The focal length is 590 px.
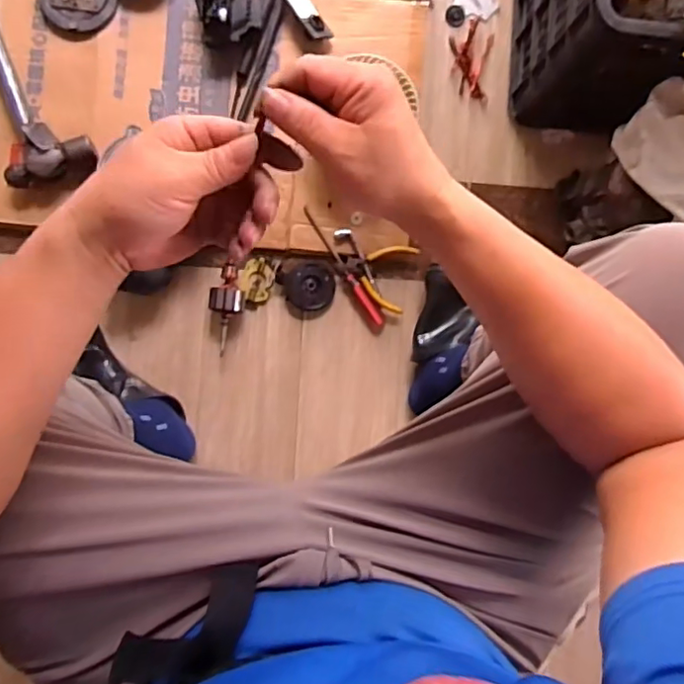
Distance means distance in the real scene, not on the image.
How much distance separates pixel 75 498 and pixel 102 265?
0.178 meters

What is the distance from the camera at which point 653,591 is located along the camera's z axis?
0.914ft

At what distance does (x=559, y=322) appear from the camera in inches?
14.01

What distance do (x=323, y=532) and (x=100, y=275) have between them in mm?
260

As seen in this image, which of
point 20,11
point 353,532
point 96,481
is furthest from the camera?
point 20,11

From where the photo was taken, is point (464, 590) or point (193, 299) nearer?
point (464, 590)

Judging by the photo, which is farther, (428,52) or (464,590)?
(428,52)

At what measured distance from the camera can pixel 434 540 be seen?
0.480 metres

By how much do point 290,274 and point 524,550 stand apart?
50.3 centimetres

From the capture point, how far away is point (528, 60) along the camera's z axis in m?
0.840

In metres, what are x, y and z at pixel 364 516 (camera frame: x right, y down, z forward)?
(0.018, 0.141, 0.480)

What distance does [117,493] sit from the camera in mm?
444

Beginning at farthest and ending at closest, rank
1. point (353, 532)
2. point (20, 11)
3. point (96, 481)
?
1. point (20, 11)
2. point (353, 532)
3. point (96, 481)

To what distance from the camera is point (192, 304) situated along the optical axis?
83.7 centimetres

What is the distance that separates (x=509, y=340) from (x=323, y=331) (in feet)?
1.627

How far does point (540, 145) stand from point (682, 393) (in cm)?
63.7

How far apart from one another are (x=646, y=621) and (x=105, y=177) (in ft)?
1.158

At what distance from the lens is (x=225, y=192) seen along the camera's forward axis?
0.388m

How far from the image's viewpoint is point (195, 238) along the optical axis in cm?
39.0

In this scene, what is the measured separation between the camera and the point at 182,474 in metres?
0.469

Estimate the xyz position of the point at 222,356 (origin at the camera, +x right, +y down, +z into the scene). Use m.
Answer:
(-0.167, 0.020, 0.834)

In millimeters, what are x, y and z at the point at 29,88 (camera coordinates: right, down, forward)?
(-428, -347, 813)

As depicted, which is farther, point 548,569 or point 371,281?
point 371,281
